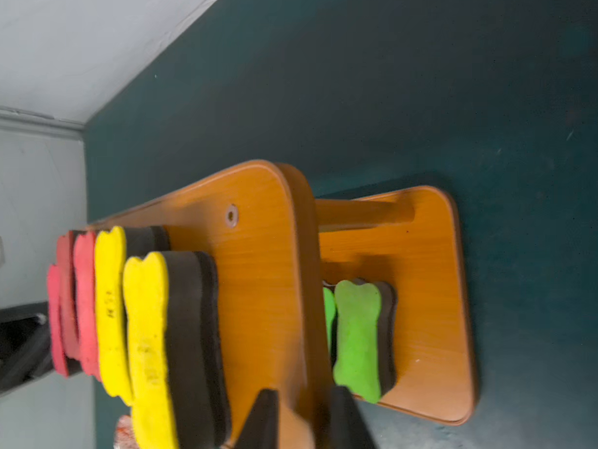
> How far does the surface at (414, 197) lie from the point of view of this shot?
approx. 21.6cm
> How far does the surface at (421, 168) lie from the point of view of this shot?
approx. 22.1cm
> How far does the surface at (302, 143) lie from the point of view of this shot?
approx. 29.2cm
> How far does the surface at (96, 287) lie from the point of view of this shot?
approx. 15.9cm
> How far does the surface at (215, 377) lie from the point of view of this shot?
approx. 11.8cm
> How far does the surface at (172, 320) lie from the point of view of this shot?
approx. 11.2cm
